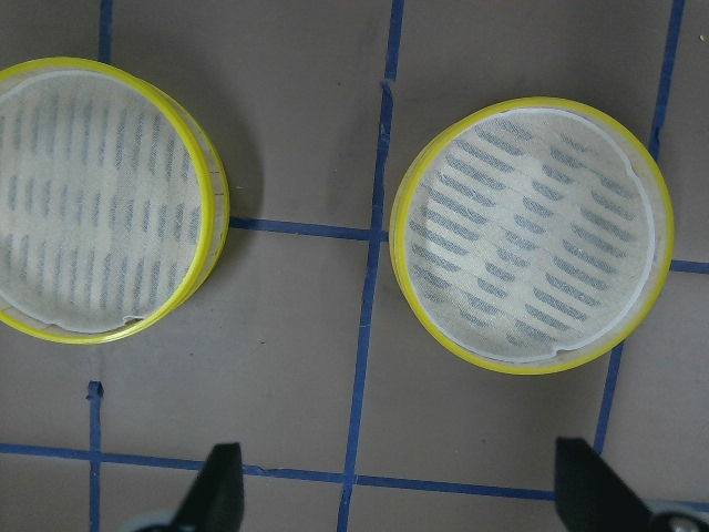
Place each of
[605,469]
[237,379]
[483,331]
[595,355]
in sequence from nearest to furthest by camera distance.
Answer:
[605,469] → [595,355] → [483,331] → [237,379]

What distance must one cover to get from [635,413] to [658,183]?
0.742ft

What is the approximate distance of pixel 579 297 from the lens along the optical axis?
45.1 cm

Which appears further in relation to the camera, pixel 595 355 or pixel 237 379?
pixel 237 379

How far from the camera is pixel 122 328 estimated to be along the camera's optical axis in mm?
423

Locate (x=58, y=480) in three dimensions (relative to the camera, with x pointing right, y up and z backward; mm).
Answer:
(-292, -210, -501)

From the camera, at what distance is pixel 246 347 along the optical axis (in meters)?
0.480

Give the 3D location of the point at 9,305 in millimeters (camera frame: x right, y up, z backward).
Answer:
(-285, -32, -421)

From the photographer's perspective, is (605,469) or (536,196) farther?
(536,196)

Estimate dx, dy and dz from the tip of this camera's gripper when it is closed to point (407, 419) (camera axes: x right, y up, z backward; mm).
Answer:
(36, -89, -332)

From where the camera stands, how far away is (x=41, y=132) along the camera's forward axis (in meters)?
0.419

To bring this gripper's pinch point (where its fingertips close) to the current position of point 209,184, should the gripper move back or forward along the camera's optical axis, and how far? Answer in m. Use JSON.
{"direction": "forward", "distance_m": 0.234}

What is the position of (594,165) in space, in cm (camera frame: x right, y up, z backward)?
(19.9, 8.4, -43.0)

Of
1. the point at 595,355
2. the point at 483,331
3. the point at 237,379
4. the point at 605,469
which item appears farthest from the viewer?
the point at 237,379

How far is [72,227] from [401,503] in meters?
0.395

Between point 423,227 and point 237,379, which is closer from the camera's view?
point 423,227

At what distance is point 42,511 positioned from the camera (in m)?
0.506

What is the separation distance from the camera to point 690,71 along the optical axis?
44.3 cm

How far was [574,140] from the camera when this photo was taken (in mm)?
426

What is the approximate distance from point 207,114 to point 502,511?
46.6 centimetres

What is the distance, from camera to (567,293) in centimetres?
45.0

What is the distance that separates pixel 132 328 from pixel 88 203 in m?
0.114

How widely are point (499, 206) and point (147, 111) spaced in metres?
0.301

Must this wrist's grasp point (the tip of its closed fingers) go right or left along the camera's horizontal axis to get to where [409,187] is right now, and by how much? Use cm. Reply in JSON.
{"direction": "right", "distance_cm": 2.9}

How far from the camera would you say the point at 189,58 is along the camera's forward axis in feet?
1.437

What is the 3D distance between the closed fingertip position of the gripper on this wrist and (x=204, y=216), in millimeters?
281

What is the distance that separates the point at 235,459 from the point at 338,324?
33.9 cm
